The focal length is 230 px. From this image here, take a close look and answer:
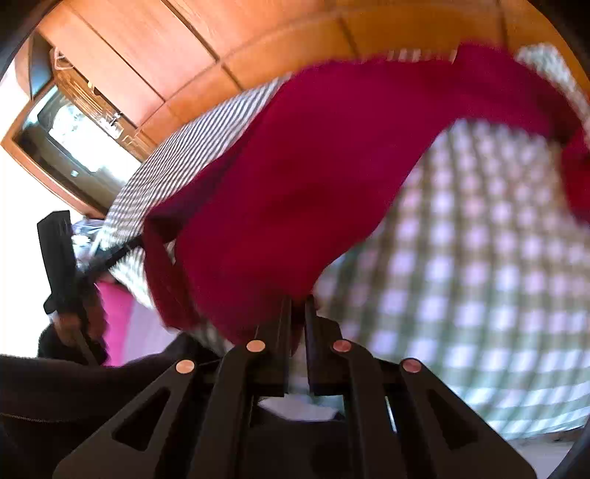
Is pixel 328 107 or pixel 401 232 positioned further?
pixel 328 107

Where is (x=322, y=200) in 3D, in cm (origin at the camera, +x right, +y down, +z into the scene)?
(2.7, -4.6, 21.5)

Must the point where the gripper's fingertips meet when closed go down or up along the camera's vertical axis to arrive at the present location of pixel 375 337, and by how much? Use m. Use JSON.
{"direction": "down", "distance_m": 0.030}

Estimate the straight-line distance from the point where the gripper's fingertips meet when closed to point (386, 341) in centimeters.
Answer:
7.8

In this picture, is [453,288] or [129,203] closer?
[453,288]

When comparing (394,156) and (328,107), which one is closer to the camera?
(394,156)

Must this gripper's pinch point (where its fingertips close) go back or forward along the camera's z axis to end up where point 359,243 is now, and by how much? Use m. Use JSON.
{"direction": "forward", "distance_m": 0.070}

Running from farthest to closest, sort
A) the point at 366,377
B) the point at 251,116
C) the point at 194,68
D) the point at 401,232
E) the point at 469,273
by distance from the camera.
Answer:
the point at 194,68 → the point at 251,116 → the point at 401,232 → the point at 469,273 → the point at 366,377

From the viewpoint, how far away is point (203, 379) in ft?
0.218

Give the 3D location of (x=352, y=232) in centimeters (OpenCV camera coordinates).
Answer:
(5.1, -1.5, 19.8)

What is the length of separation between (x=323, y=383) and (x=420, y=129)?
0.932ft

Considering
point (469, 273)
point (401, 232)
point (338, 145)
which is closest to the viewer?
point (469, 273)

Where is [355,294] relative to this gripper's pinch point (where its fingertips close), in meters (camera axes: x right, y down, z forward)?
(0.049, 0.000, 0.050)

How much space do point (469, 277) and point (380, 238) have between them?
0.086m

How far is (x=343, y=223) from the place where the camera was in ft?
0.659

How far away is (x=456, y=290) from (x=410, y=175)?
4.89 inches

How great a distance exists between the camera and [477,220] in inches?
5.83

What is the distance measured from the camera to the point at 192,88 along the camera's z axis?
2.211 ft

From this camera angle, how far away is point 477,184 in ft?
0.523

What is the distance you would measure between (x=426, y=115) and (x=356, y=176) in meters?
0.147

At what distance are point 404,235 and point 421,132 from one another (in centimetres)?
14.5

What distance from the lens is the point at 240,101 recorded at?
512 millimetres

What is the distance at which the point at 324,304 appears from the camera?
0.616 feet

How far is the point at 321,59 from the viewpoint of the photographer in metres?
0.467

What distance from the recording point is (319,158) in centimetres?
23.7

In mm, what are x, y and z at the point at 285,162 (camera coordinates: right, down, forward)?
(-10, -99, 246)

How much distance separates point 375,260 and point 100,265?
308 millimetres
